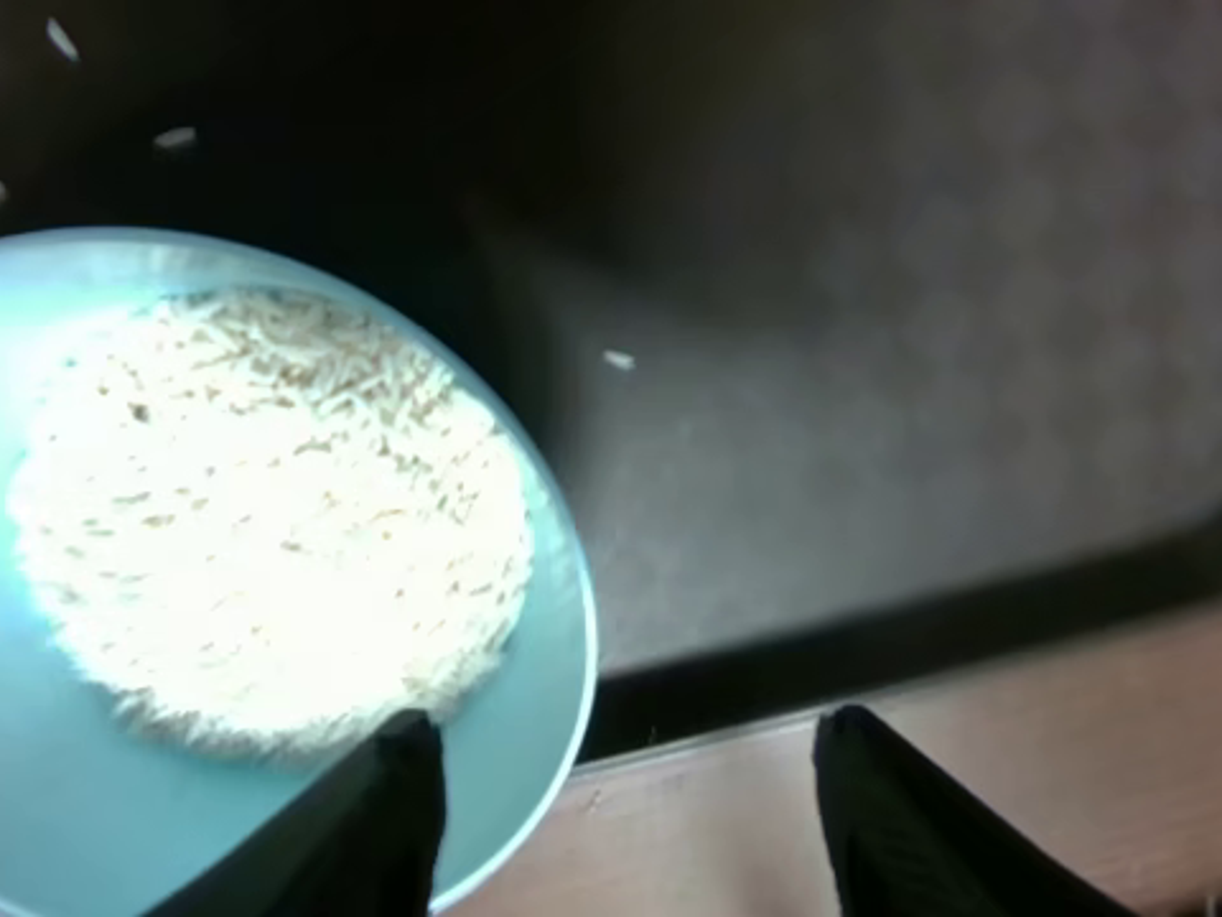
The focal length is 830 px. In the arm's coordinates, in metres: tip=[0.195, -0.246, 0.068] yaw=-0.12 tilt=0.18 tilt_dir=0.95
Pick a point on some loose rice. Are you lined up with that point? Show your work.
Loose rice: at (263, 520)
Where the gripper would land: (595, 611)
Error right in the image ≈ -0.061 m
Error up in the image ≈ 0.004 m
Image right, in the arm's axes = (cos(yaw), sin(yaw)) = (cos(-0.12), sin(-0.12)) = (0.993, -0.120)
Image up, in the arm's axes = (-sin(yaw), cos(yaw)) = (0.120, 0.993)
Move = error right × image right + error up × image up = -0.061 × (0.993, -0.120) + 0.004 × (0.120, 0.993) = (-0.060, 0.011) m
New position = tip + move = (0.195, -0.246) + (-0.060, 0.011) = (0.135, -0.235) m
Distance to move = √((-0.060)² + 0.011²) = 0.061 m
Lined up (within 0.02 m)? 0.061 ≥ 0.02, so no
